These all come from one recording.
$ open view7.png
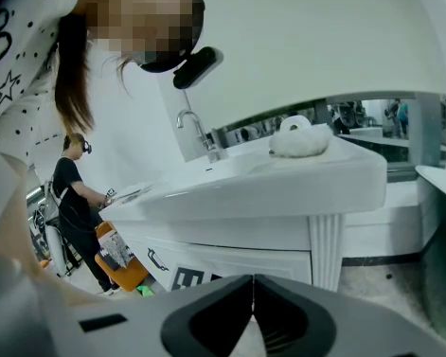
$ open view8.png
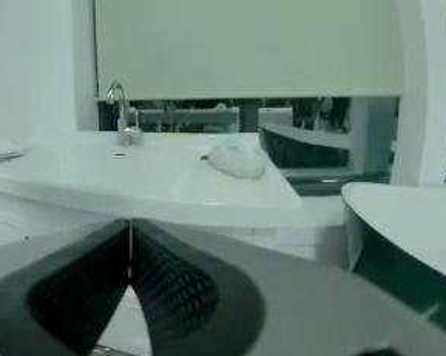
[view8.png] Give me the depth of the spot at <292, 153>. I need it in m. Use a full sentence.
The distance from the camera to the spot at <292, 153> is 1.810 meters.
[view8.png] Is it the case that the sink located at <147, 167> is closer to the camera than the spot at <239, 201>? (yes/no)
no
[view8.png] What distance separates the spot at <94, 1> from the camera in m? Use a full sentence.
Seen from the camera, the spot at <94, 1> lies at a depth of 0.805 meters.
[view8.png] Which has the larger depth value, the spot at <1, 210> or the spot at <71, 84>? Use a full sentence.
Comparing how far the spot at <1, 210> and the spot at <71, 84> are from the camera, the farther is the spot at <71, 84>.
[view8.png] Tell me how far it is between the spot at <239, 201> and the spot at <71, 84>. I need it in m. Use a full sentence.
The estimated distance from the spot at <71, 84> to the spot at <239, 201> is 0.864 meters.
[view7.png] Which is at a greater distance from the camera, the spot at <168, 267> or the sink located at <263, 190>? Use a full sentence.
When the spot at <168, 267> and the sink located at <263, 190> are compared by camera distance, the farther is the spot at <168, 267>.
